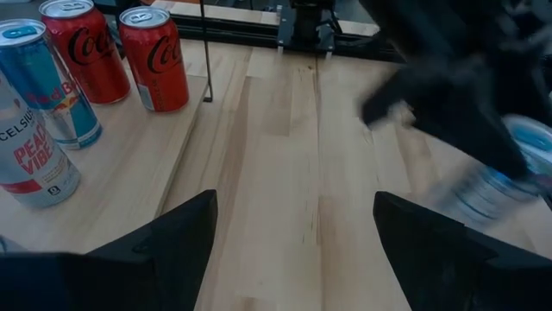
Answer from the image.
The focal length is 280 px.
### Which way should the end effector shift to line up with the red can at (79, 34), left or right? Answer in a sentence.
In the photo, the red can at (79, 34) is found to the left of the gripper.

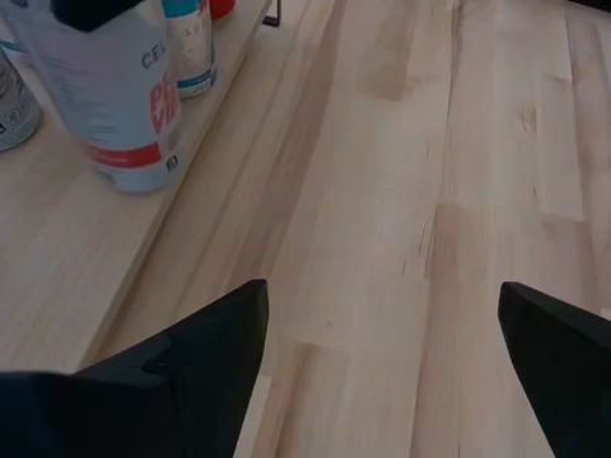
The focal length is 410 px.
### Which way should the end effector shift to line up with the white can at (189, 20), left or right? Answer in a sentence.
In the photo, the white can at (189, 20) is found to the left of the gripper.

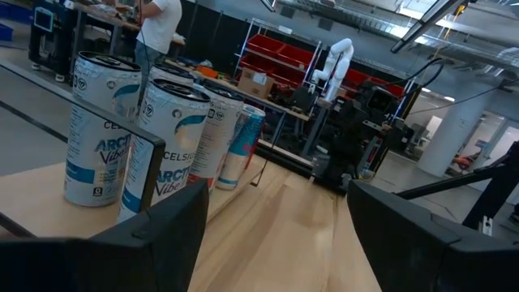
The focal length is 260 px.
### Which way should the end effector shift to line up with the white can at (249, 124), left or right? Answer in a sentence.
In the photo, the white can at (249, 124) is found to the left of the gripper.

